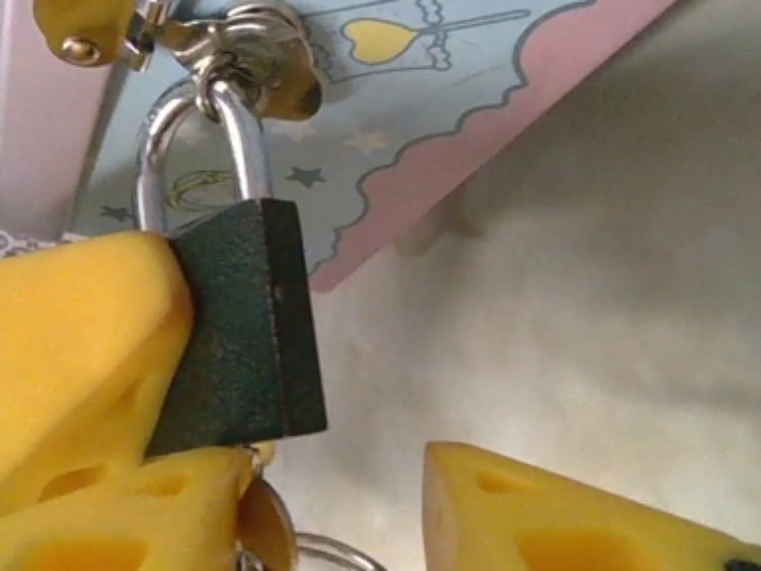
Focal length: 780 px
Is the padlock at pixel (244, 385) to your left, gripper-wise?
yes

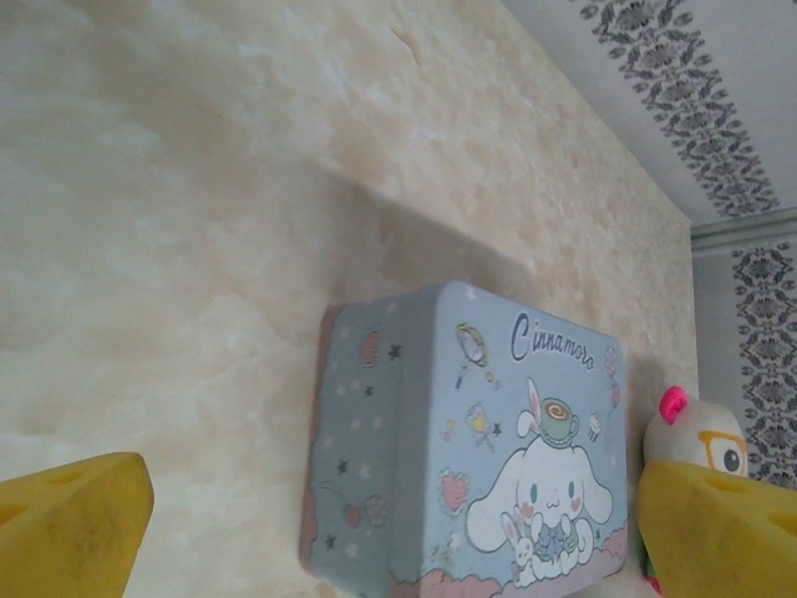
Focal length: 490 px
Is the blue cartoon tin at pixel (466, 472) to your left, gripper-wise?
no

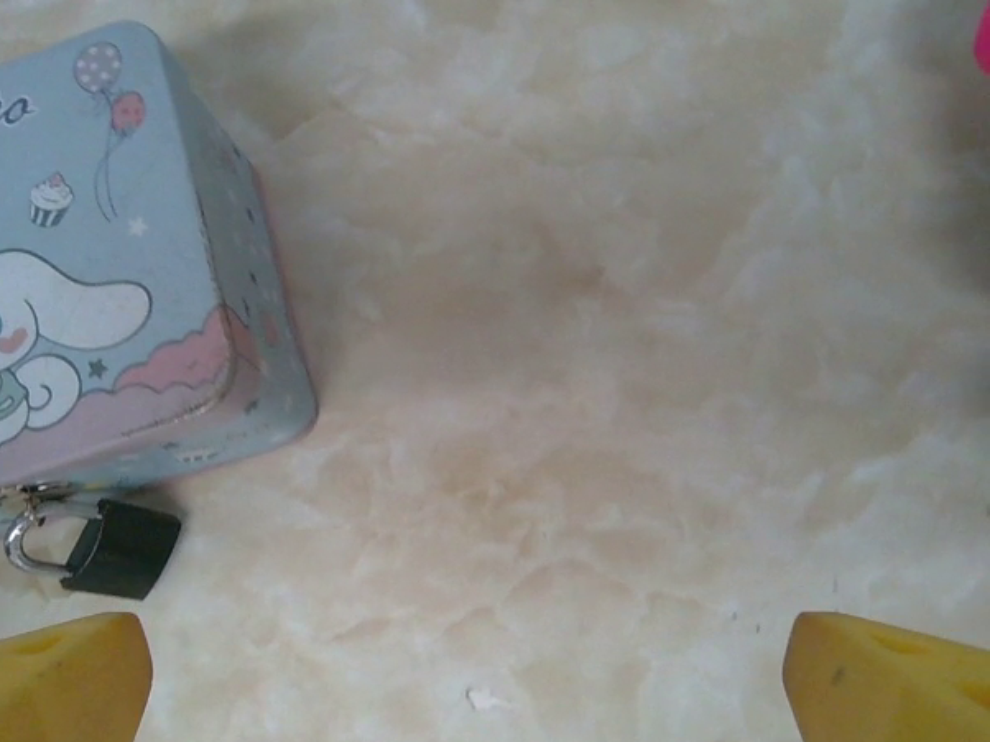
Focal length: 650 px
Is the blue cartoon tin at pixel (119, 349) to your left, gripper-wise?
yes

